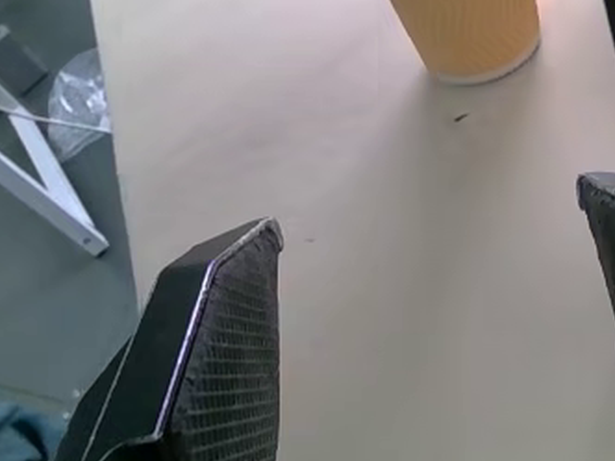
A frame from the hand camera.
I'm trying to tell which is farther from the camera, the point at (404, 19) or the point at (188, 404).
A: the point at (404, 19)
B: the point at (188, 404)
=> A
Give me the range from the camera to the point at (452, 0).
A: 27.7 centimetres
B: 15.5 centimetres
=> A
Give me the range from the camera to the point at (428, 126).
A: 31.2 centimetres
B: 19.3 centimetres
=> A
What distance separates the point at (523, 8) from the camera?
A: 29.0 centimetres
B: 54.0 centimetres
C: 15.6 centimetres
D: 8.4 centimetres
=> A
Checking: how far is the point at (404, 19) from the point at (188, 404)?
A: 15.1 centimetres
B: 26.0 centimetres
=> B
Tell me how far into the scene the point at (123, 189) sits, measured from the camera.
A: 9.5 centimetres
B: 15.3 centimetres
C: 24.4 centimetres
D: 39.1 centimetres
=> D
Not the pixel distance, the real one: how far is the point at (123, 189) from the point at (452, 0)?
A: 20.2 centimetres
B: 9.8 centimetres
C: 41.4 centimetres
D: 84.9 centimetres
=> A
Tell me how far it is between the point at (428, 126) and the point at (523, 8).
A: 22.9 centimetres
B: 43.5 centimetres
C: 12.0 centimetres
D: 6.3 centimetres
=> D
